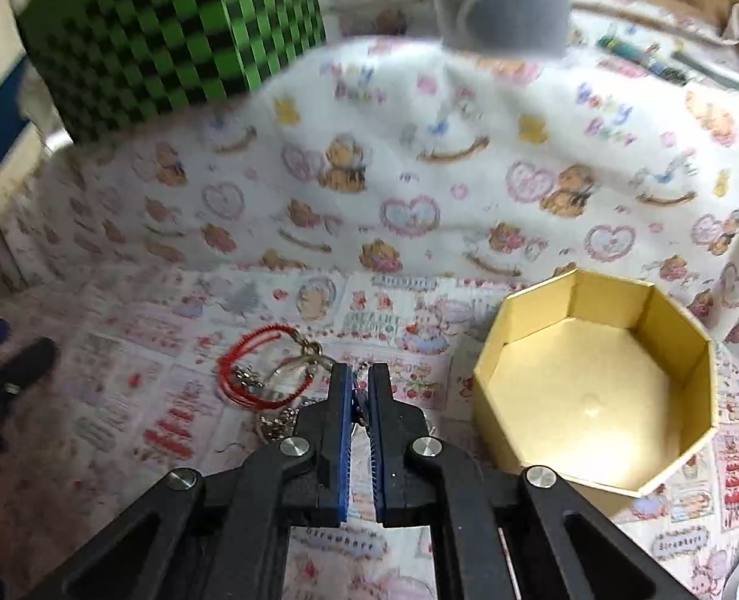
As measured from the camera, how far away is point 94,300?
28.0 centimetres

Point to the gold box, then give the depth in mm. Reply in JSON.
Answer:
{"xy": [593, 385], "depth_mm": 168}

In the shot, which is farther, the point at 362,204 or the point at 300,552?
the point at 362,204

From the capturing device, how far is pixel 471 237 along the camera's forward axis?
0.22 metres

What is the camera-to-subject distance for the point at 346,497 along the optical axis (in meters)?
0.07

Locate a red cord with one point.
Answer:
[245, 361]

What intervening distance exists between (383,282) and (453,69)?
144 millimetres

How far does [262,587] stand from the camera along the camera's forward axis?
43 millimetres

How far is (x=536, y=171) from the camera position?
178mm

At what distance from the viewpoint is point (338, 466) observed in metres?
0.08

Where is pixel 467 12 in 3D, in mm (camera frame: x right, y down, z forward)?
(51, -144, 139)

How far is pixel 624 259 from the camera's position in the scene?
0.20 m

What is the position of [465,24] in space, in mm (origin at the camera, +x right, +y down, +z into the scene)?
(51, -140, 145)

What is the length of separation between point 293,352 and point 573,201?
0.625 ft

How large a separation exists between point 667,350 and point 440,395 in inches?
5.32

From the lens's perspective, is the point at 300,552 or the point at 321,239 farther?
the point at 321,239

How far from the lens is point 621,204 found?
0.17m

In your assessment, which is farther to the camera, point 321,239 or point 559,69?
point 321,239

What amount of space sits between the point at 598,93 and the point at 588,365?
143 millimetres
